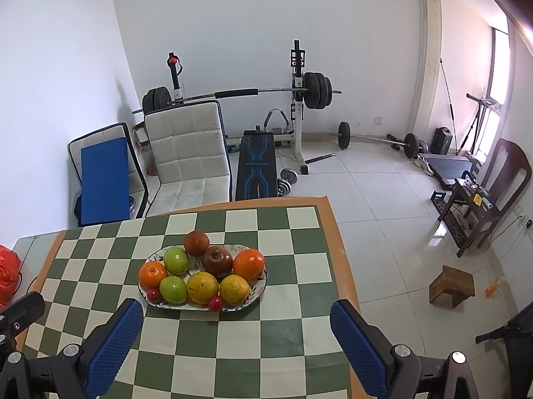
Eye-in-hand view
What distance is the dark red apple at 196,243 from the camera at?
Approximately 17.9 in

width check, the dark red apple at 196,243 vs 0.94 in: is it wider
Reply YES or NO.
YES

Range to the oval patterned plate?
Approximately 17.3 in

